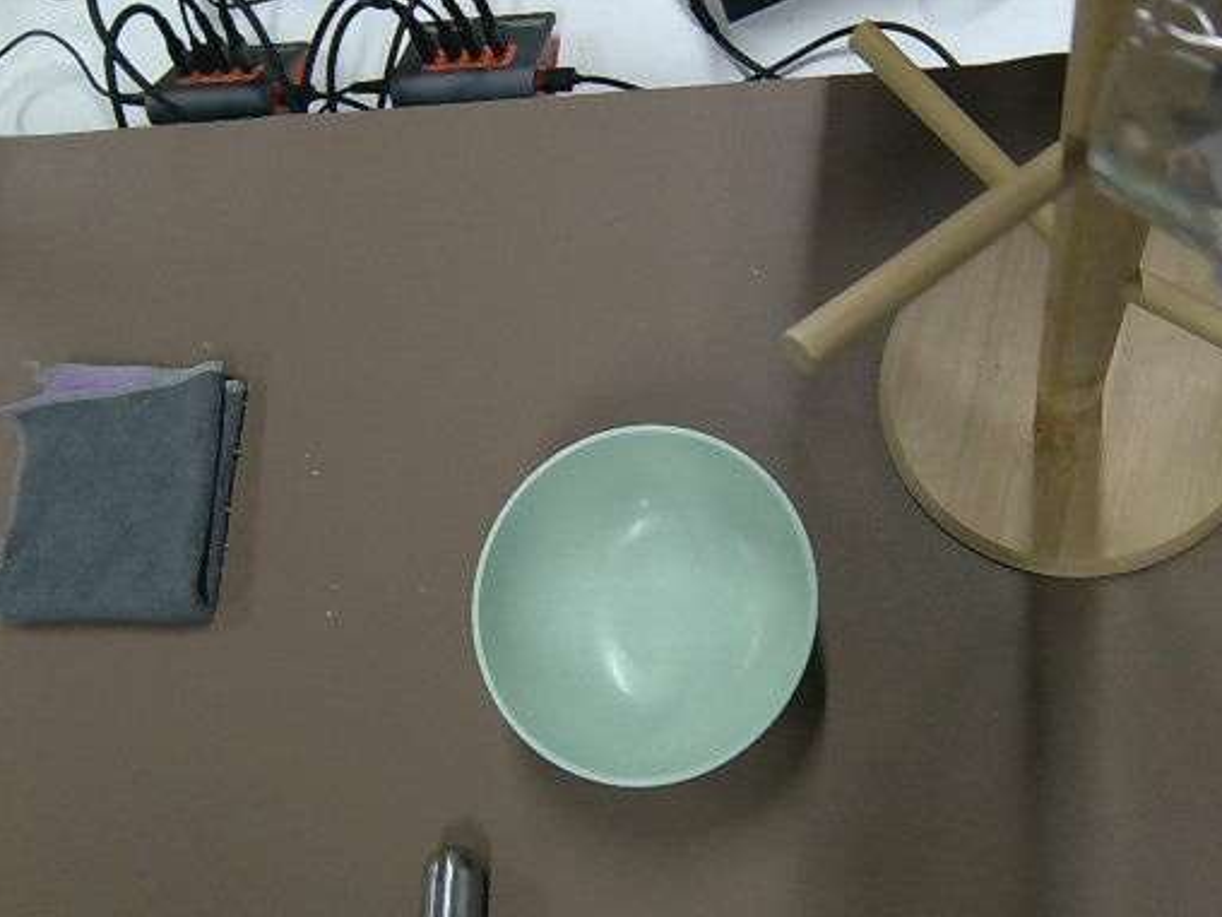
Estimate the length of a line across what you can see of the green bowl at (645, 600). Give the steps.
Real size ≈ 13.3 cm
Opposite edges: (644, 427), (644, 785)
Size in the image = 785 − 427 = 358 px
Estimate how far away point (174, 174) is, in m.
0.592
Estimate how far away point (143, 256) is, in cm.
58.4
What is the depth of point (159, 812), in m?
0.506
